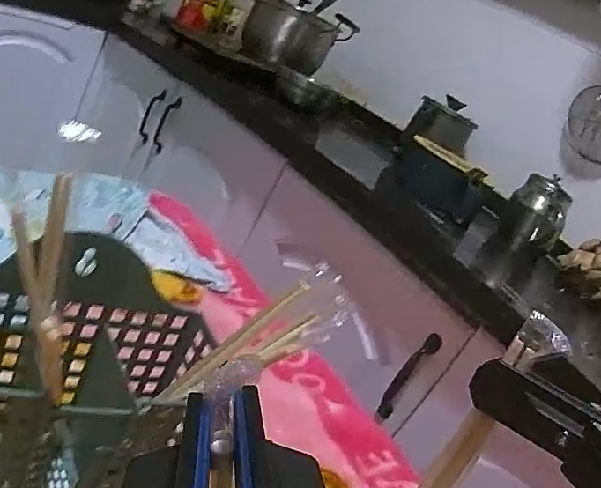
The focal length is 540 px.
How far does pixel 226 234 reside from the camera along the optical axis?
91.5 centimetres

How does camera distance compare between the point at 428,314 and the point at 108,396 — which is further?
the point at 428,314

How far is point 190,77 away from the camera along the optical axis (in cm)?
102.5

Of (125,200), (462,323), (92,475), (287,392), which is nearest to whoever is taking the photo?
(92,475)

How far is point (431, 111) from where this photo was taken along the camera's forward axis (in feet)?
3.643

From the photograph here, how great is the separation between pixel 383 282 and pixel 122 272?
0.431 metres

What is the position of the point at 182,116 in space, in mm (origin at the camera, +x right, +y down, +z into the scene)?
(-229, -257, 1047)

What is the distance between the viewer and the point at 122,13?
1.439 metres

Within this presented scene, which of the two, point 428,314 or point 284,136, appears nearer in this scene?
point 428,314

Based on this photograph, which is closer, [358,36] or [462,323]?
[462,323]

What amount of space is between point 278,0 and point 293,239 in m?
0.694

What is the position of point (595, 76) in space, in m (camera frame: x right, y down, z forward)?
(0.645, -0.364, 1.009)

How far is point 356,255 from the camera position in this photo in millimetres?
718

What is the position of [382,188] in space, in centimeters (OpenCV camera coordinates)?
(11.3, -7.5, 73.4)

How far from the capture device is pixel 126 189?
0.730m

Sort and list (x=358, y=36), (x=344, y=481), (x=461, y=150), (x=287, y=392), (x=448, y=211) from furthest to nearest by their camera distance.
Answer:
(x=358, y=36) > (x=461, y=150) > (x=448, y=211) > (x=287, y=392) > (x=344, y=481)

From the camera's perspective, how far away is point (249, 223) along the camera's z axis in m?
0.877

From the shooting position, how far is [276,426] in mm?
475

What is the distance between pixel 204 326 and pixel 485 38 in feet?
3.776

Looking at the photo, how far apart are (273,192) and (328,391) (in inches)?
14.45

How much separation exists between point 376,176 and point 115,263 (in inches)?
21.73

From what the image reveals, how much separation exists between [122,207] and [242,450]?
619 mm

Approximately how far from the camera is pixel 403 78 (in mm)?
1370
